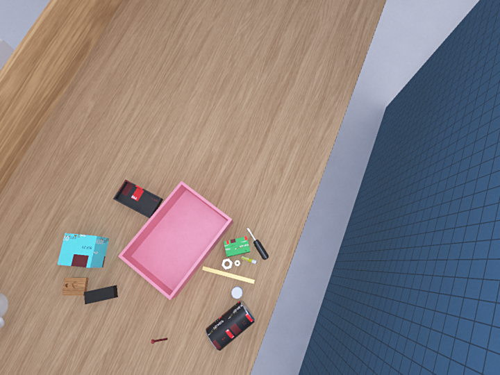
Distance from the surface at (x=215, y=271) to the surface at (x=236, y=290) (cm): 8.8
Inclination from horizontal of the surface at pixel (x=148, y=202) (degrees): 0
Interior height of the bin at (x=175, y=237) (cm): 6.3
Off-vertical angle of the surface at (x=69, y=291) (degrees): 89
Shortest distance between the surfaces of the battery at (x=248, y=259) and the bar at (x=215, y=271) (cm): 4.3
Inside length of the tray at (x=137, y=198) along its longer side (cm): 11.8
